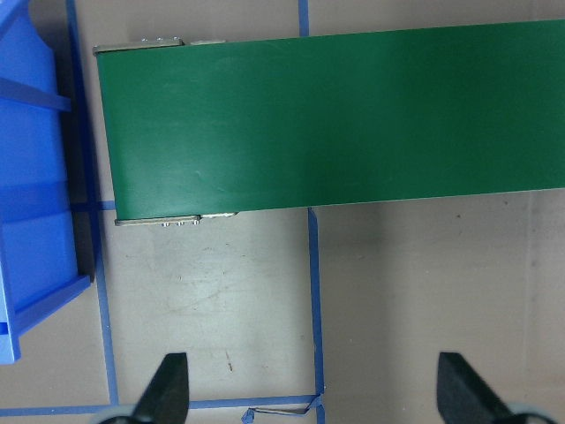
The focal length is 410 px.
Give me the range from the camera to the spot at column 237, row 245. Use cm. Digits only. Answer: 46.1
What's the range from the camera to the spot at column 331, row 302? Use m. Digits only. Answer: 0.473
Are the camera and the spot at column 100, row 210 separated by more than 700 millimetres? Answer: no
